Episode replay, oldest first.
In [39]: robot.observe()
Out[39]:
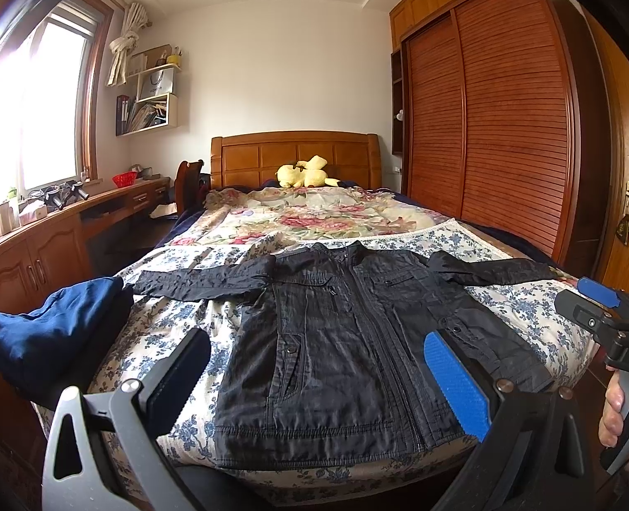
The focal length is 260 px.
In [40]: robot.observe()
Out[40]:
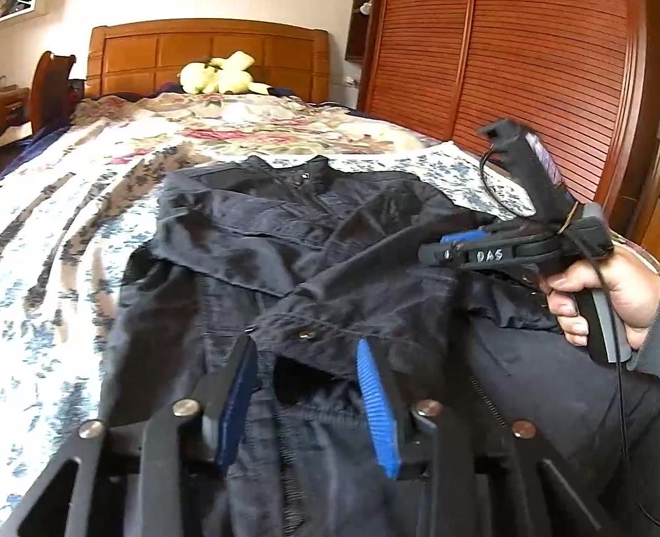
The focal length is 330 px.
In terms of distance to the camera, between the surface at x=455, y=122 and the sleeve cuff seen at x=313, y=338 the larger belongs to the surface at x=455, y=122.
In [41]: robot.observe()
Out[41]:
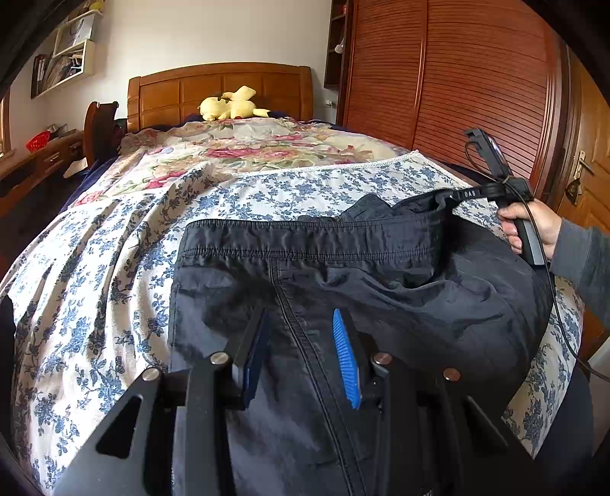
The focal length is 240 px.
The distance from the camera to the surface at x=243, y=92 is 1.30 m.
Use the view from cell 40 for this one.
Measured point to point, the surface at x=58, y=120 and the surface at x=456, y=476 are 1.50 m apart.
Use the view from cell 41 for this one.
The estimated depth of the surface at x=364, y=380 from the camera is 0.06 m.
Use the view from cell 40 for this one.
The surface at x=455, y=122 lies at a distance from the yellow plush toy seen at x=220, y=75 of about 1.17 m.
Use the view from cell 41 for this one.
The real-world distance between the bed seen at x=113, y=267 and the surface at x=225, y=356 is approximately 0.31 m.
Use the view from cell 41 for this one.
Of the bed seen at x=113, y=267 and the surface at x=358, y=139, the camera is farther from the surface at x=358, y=139.
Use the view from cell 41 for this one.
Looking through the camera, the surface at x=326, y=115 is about 1.86 m away.
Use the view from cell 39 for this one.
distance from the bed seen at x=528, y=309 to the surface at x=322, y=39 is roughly 2.47 m
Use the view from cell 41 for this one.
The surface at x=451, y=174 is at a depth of 0.65 m.
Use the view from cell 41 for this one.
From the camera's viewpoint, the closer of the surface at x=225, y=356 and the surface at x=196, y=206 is the surface at x=225, y=356.
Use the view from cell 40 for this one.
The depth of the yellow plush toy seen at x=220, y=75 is 1.40 m.
